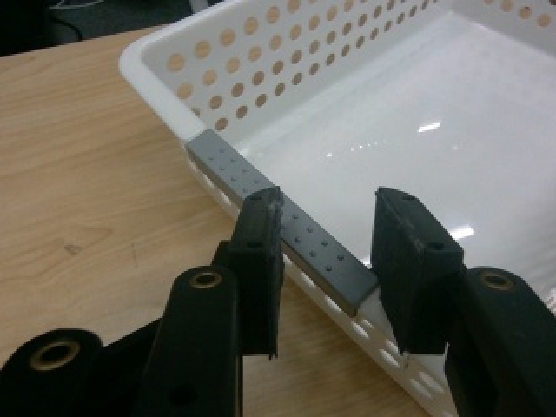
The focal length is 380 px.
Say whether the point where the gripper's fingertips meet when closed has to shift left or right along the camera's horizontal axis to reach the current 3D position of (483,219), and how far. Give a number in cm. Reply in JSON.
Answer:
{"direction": "right", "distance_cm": 9.9}

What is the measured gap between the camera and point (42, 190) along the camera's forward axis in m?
0.228

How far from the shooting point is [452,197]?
21.1 cm

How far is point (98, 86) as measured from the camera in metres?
0.282

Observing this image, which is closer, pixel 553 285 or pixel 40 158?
pixel 553 285

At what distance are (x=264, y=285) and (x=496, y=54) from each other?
0.956ft

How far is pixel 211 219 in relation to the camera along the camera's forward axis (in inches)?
8.26

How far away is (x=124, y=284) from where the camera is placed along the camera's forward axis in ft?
0.627

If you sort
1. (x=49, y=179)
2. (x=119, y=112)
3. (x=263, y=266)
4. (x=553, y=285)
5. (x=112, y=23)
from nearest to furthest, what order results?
(x=263, y=266), (x=553, y=285), (x=49, y=179), (x=119, y=112), (x=112, y=23)

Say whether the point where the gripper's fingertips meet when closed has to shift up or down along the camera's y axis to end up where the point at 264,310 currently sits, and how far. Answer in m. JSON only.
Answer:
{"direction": "down", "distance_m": 0.019}

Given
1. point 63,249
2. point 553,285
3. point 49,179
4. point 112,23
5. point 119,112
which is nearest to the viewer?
point 553,285

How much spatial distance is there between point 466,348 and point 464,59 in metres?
0.267

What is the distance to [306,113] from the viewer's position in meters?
0.244

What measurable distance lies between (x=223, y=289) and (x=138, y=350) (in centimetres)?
1.8

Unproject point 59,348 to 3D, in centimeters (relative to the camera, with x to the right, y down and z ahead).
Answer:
(-3.5, 2.2, 6.1)

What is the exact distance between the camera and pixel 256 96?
220 millimetres

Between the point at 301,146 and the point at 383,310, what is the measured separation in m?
0.152

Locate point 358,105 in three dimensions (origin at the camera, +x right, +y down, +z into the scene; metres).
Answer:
(0.054, -0.069, 0.250)

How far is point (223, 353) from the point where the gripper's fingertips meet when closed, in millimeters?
64

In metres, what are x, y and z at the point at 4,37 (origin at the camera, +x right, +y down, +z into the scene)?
(-0.845, -0.530, 1.196)

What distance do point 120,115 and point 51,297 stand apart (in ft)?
0.427

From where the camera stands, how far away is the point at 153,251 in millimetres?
201

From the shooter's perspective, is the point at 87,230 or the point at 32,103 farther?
the point at 32,103

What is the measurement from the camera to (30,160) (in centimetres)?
24.2

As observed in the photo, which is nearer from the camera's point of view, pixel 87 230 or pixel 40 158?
pixel 87 230

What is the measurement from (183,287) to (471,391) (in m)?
0.055

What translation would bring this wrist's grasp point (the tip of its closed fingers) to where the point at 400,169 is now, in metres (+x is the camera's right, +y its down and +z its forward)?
(0.058, -0.025, 0.110)
